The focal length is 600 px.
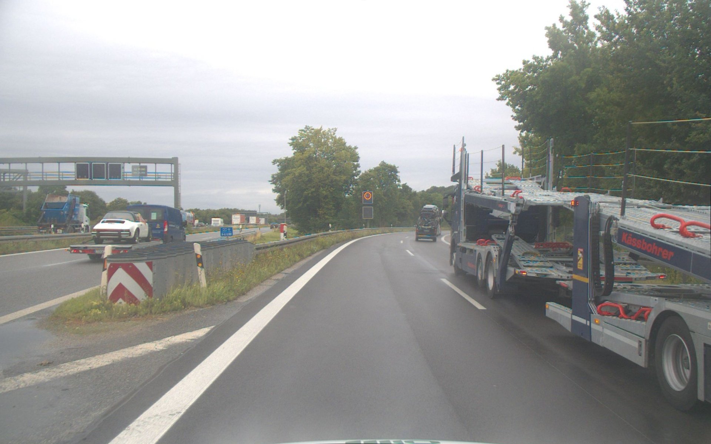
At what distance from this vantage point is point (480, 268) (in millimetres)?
13960

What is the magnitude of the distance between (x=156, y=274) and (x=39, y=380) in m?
4.33

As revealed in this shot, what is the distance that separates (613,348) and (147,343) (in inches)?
216

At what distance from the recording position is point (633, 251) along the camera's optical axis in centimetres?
627

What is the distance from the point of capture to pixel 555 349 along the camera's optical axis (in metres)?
7.56

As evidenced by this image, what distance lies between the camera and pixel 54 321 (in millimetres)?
9250

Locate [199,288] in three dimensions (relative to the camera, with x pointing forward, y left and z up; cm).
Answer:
(1090, 295, -122)

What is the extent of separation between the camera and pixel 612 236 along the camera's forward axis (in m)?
6.58

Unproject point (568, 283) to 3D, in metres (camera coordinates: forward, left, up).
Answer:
(10.71, -3.71, -1.12)

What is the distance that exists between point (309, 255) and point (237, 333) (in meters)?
17.0

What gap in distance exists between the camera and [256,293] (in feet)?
41.3

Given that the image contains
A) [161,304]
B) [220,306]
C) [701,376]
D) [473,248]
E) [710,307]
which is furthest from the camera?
[473,248]

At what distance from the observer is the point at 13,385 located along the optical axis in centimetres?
561

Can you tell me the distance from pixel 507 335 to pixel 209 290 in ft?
18.2

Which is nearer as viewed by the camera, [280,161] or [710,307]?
[710,307]

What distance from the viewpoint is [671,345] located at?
530cm

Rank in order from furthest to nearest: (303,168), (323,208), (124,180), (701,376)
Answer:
(124,180)
(323,208)
(303,168)
(701,376)

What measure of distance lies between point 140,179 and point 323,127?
1230 inches

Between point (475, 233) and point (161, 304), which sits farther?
point (475, 233)

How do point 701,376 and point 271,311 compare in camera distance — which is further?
point 271,311

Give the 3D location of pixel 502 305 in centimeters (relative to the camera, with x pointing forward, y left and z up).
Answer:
(1149, -271, -159)

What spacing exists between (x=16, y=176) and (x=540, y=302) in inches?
2934

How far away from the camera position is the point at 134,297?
9695 millimetres
